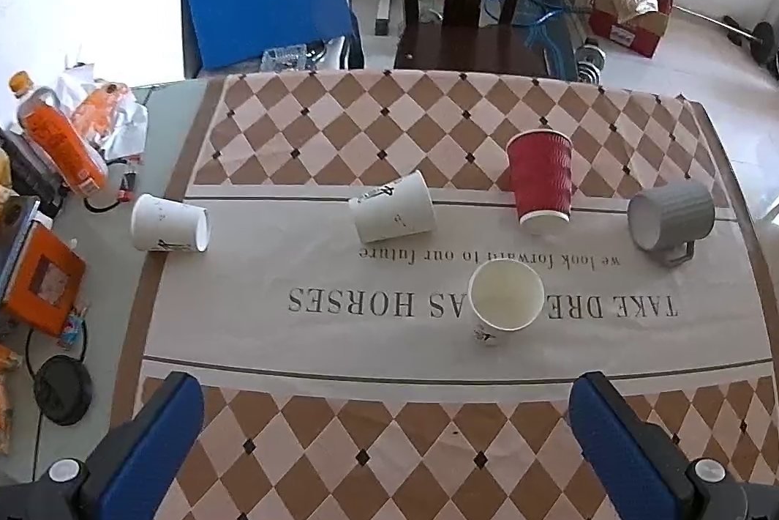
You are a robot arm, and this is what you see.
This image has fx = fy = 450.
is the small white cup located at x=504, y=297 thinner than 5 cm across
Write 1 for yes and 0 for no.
0
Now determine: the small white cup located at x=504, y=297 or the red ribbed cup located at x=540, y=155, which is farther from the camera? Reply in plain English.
The red ribbed cup is the farther one.
